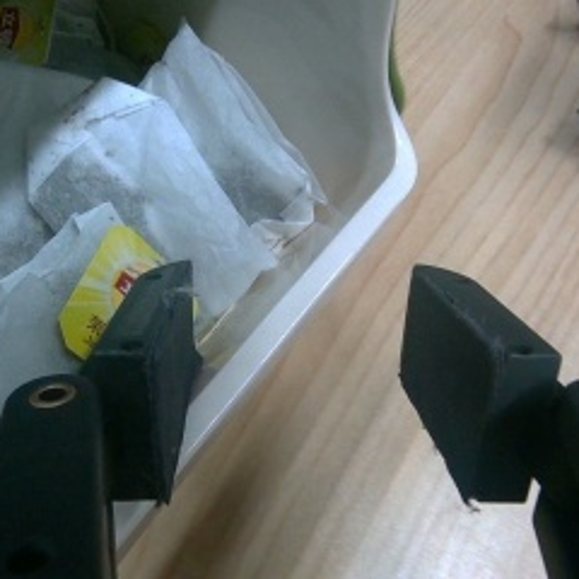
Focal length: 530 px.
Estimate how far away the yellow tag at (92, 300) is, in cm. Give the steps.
True size ≈ 2.8 cm
Opposite edges: (63, 336), (142, 239)
Size in the image = √((142 − 63)² + (336 − 239)²) = 125 px
Distance from the camera = focal length × true size / size in the image = 530 × 2.8 / 125 = 11.9 cm
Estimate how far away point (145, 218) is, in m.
0.12
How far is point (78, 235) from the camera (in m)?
0.12
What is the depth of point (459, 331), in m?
0.08
